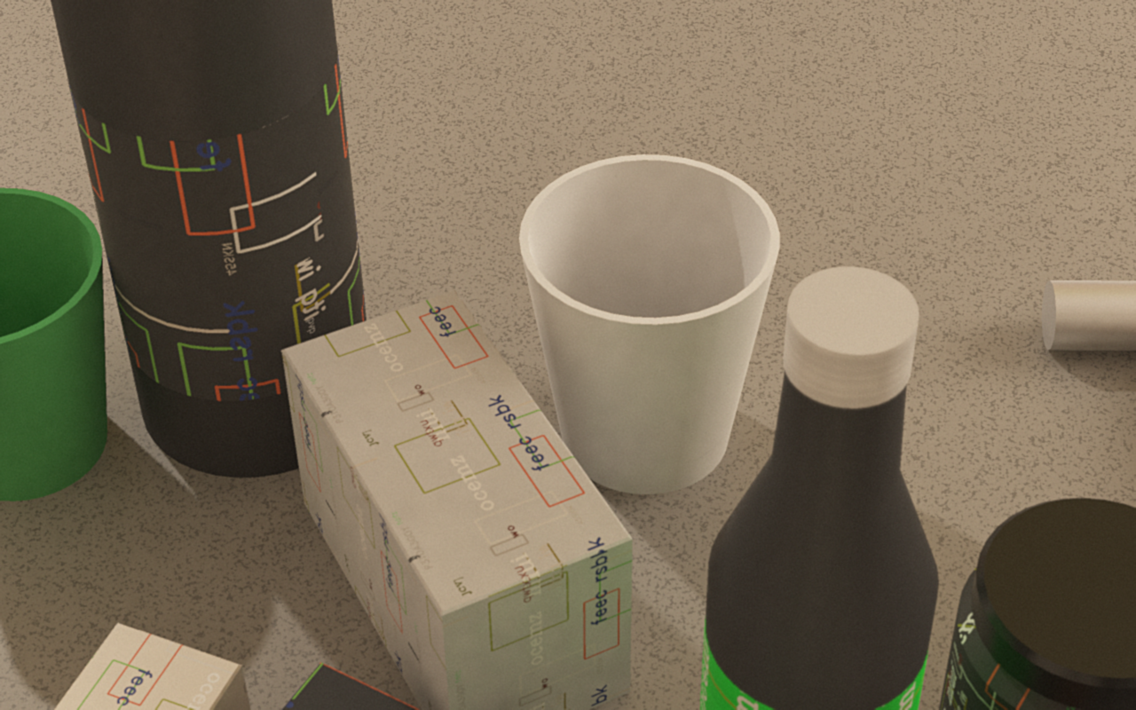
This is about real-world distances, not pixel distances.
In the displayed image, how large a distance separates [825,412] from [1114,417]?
0.325m

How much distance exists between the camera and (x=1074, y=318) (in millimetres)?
778

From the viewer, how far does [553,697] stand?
661 mm

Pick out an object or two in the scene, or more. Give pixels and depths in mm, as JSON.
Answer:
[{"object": "bottle", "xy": [828, 522], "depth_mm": 501}]

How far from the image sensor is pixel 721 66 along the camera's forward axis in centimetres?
93.3

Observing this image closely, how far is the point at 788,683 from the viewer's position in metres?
0.526

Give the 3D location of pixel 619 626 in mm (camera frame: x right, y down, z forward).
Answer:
(16, 86, 653)

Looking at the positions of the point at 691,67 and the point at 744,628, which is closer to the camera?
the point at 744,628

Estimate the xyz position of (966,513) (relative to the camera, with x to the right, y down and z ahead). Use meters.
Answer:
(0.143, 0.057, 0.737)

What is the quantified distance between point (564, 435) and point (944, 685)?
0.614 ft

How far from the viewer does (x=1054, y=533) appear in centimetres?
59.3

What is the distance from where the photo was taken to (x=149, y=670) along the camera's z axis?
2.158ft

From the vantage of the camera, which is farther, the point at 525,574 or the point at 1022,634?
the point at 525,574

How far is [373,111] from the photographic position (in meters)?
0.911

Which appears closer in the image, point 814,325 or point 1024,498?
point 814,325

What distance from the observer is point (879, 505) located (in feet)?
1.645

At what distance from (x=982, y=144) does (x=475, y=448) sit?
1.104ft

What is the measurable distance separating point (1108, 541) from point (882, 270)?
0.258 metres
